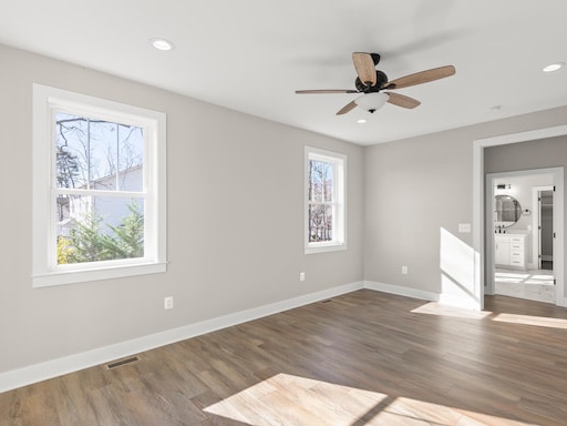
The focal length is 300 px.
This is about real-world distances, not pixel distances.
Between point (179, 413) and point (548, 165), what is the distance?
5720 millimetres

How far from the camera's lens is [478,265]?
424cm

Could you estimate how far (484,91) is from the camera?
10.5 feet

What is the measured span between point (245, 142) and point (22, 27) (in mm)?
2220

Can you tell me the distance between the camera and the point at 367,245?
224 inches

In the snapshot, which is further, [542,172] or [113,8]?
[542,172]

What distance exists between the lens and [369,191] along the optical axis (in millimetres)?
5692

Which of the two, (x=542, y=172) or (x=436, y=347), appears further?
(x=542, y=172)

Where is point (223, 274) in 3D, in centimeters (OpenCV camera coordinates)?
(-73, 76, 381)

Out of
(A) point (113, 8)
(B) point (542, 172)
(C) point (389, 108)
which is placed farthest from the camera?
(B) point (542, 172)

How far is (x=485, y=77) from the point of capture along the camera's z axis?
2863 millimetres

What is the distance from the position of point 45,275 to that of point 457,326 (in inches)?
171

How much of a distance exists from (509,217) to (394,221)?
16.3 ft

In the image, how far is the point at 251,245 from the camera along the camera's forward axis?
411 centimetres

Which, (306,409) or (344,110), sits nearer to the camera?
(306,409)

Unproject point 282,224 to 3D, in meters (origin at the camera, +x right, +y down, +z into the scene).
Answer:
(0.01, 0.17, 4.48)

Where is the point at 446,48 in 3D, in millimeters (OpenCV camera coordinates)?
(1333, -1334, 2391)

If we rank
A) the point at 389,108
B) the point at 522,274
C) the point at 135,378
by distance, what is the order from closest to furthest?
1. the point at 135,378
2. the point at 389,108
3. the point at 522,274

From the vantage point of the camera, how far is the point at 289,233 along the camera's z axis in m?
4.55

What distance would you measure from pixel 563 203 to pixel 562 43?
3.14 metres

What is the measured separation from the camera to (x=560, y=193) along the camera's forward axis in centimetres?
433

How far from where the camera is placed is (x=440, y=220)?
471 cm

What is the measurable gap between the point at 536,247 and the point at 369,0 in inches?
335
